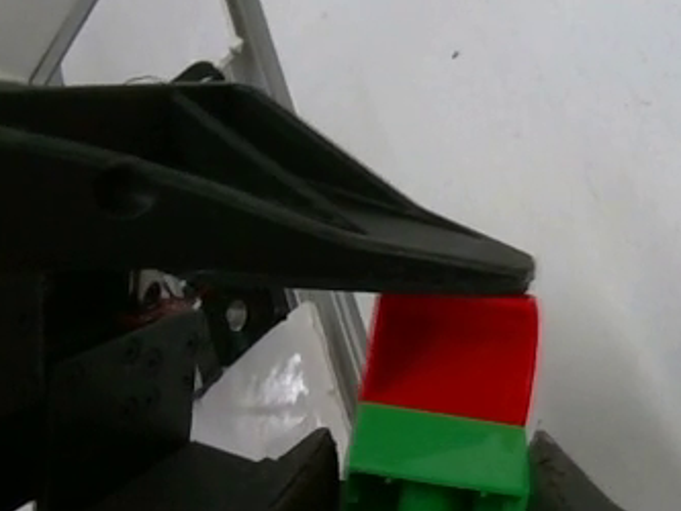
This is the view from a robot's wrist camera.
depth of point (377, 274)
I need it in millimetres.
~147 mm.

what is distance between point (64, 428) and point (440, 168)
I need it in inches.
~11.3 in.

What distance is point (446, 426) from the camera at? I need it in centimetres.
~14.3 cm.

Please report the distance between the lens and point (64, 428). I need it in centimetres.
~17.3 cm.

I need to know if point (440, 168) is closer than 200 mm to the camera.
No.

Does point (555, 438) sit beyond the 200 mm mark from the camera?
Yes.

